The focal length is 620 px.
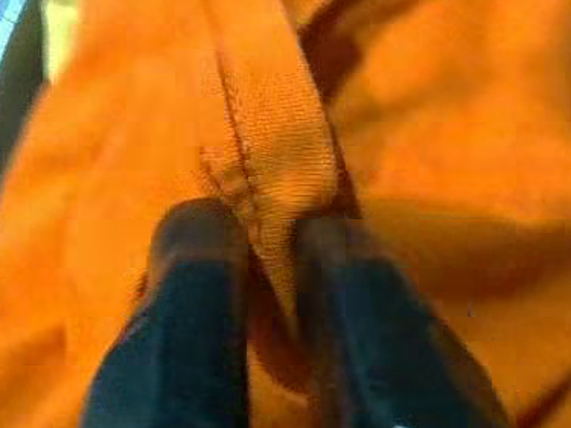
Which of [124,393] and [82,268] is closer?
[124,393]

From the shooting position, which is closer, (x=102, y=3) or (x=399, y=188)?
(x=399, y=188)

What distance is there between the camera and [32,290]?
0.122 meters

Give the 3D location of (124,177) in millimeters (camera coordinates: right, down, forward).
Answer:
(-30, -7, 113)

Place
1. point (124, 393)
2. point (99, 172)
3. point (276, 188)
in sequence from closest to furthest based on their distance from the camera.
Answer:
point (124, 393)
point (276, 188)
point (99, 172)

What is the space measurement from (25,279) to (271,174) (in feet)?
0.208

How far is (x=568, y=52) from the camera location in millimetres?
119

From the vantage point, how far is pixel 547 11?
0.124 meters

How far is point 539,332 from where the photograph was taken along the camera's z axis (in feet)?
0.329

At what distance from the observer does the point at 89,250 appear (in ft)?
0.374

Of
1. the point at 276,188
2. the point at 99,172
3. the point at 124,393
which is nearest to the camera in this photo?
the point at 124,393

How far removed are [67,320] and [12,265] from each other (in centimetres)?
2.4

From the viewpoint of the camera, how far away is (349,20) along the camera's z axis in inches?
5.17

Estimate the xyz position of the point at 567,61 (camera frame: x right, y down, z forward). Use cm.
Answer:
(5.2, -2.9, 11.8)

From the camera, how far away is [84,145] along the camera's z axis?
135 mm

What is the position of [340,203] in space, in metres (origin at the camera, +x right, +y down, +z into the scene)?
(0.008, -0.002, 0.097)

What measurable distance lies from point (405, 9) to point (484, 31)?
17 millimetres

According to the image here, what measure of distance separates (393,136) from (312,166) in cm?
3.0

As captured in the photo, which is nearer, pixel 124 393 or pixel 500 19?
pixel 124 393

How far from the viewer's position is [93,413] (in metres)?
0.059

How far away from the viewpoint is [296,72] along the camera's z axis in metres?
0.100

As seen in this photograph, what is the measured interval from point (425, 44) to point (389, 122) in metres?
0.020
